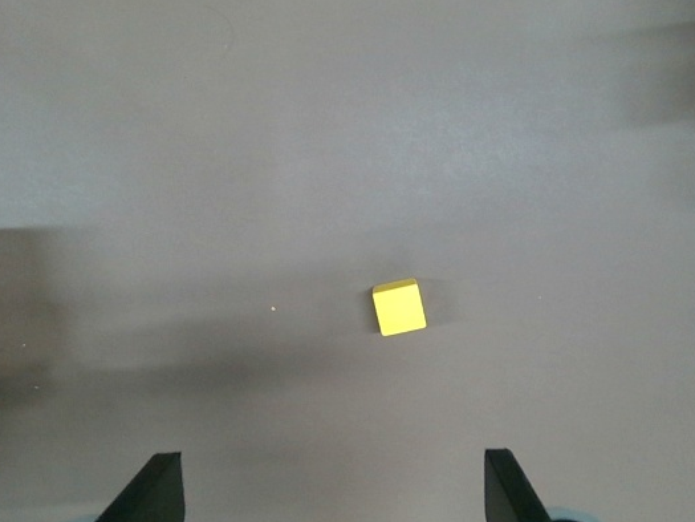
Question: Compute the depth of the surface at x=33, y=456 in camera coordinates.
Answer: 25.8 inches, roughly.

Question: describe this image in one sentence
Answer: A yellow cube sits on a plain grey surface, with two dark gripper fingers visible at the bottom edge of the view.

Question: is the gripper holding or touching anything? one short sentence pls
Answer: No, the gripper isn't holding or touching any object.

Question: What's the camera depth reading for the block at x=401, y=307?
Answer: 21.6 inches.

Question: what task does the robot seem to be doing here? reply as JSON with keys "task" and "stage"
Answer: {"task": "possibly picking up the yellow cube", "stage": "gripper open, cube not grasped yet"}

